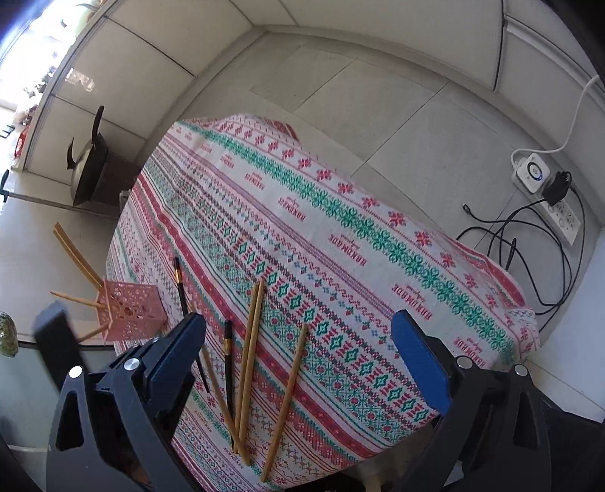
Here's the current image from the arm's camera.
Q1. From the camera, how far is the spot at (346, 237), in cm? No need to be exact.
A1. 20 cm or so.

Q2. Quick sanity check: the spot at (178, 309) more than 20 cm out from the camera? True or false?
A2. True.

Q3. How far into the scene is the spot at (247, 447), counting from the camera, in cm? No need to be exact.
A3. It's roughly 22 cm from the lens.

Q4. How far is the spot at (286, 178) from me, looking through this camera, in cm? No need to be exact.
A4. Approximately 24 cm.

Q5. Guess how far the spot at (356, 222) is from the lens. [cm] No need to be exact.
A5. Around 20 cm.

Q6. I'm checking: the spot at (394, 307) further than 9 cm from the camera? True or false?
A6. True.

Q7. Any idea how far the spot at (178, 309) is from the spot at (286, 178), in cm? No need to be exact.
A7. ~24 cm

